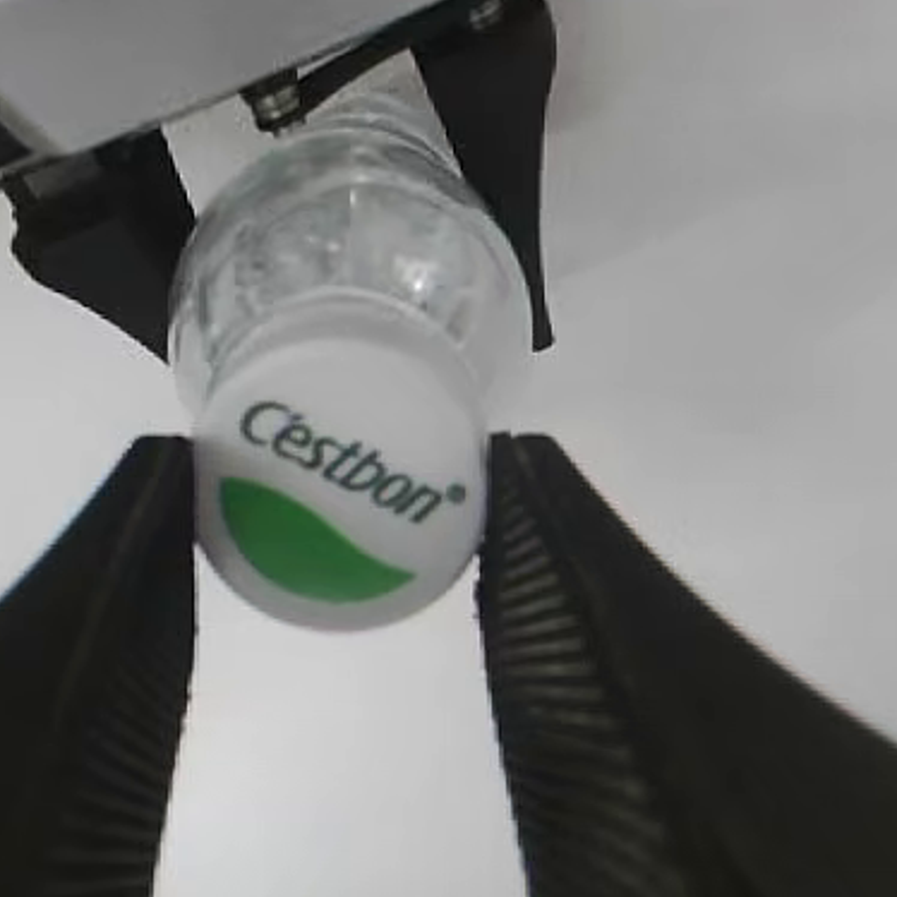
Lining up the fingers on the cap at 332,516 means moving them one millimetre to the left and three millimetres up.
